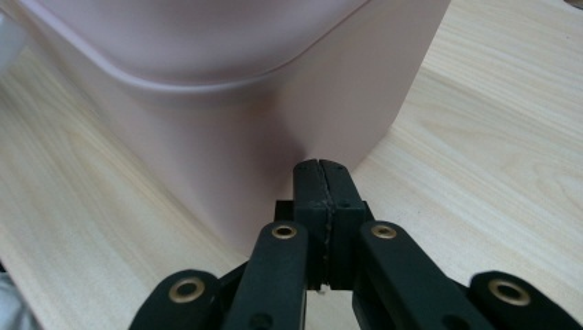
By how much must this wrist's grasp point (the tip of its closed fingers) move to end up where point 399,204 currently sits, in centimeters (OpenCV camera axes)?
(5.7, 1.8, 7.0)

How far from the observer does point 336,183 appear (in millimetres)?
90

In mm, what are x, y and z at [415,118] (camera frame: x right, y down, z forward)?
(92, -34, 220)

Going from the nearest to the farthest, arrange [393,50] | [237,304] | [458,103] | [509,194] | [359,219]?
[237,304]
[359,219]
[393,50]
[509,194]
[458,103]

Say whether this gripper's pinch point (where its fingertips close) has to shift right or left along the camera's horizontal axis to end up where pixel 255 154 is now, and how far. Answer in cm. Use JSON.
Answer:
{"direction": "left", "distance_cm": 1.9}

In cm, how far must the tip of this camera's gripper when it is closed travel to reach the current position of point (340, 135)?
2.9

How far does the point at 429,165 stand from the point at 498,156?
0.050 meters

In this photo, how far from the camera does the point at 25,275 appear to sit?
0.155 metres

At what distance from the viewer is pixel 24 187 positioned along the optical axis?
0.183 m

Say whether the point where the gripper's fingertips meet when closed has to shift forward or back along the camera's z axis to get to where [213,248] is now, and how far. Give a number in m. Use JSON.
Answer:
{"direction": "forward", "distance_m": 0.052}

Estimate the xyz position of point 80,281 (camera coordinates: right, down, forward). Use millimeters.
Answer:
(-109, 61, 154)

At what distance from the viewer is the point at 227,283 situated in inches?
2.56

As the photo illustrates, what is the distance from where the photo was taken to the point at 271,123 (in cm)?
7.6

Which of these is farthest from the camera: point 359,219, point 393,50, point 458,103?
point 458,103

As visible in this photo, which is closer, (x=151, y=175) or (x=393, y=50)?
(x=393, y=50)

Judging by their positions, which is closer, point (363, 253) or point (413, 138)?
point (363, 253)

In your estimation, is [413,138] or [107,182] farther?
[413,138]

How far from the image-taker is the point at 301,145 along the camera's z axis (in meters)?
0.094

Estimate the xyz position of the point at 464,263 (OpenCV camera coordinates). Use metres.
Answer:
(0.095, 0.054, 0.163)

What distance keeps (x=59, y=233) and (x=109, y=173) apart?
4.2 cm

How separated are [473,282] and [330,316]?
105 millimetres

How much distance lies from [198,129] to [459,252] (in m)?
0.161

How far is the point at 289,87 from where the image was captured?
7.2 cm

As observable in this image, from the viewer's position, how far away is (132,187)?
0.184 meters

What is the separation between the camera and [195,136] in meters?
0.073

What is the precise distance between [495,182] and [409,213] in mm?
65

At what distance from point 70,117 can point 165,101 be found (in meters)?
0.200
